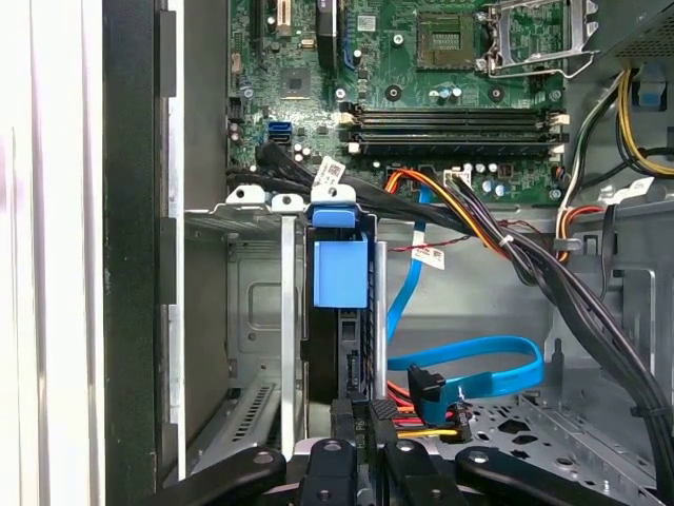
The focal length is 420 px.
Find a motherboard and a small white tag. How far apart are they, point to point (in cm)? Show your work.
Motherboard: at (380, 86), depth ≈ 30.4 cm
Small white tag: at (432, 257), depth ≈ 26.2 cm
Gap in the image plane ≈ 12.7 cm
Depth gap = 30.4 - 26.2 = 4.2 cm
Distance = √(gap in the image plane² + depth gap²) = √(12.7² + 4.2²) = 13.4 cm
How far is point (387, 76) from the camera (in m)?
0.304
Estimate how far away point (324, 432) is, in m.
0.167
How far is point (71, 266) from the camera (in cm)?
32.5
